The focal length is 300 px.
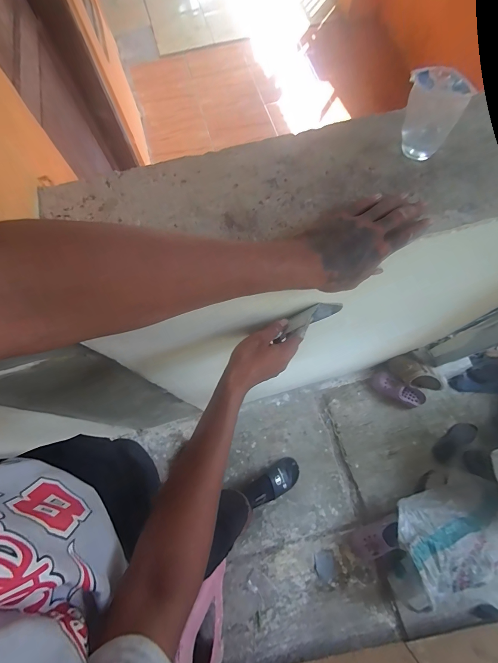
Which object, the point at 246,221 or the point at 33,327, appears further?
the point at 246,221

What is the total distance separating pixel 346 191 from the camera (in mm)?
396

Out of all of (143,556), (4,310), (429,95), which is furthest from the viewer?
(429,95)

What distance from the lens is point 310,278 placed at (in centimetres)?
30.8

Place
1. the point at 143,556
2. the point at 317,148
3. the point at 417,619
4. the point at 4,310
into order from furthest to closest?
the point at 417,619 → the point at 317,148 → the point at 143,556 → the point at 4,310

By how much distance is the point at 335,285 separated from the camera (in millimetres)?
337

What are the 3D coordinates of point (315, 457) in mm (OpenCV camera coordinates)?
(281, 533, 1259)

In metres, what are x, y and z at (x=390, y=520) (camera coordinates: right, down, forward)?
(0.534, 0.716, 1.120)

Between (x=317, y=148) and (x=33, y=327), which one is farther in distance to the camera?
(x=317, y=148)

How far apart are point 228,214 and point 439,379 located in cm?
118.1

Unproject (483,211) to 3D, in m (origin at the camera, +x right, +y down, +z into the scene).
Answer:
(0.299, -0.153, 0.379)

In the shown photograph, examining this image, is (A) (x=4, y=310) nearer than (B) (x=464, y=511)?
Yes

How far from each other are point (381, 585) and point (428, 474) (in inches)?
17.74

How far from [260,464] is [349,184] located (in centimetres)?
115.5

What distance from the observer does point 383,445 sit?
1269mm

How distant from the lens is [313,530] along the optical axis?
1.174m

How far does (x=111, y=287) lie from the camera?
0.635ft

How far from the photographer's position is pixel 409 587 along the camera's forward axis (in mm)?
1063

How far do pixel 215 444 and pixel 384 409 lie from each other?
1.165 metres

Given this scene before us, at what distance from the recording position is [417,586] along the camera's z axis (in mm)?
1047

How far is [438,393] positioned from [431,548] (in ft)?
2.060

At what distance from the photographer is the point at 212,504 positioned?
1.100 feet

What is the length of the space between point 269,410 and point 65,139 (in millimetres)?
1251
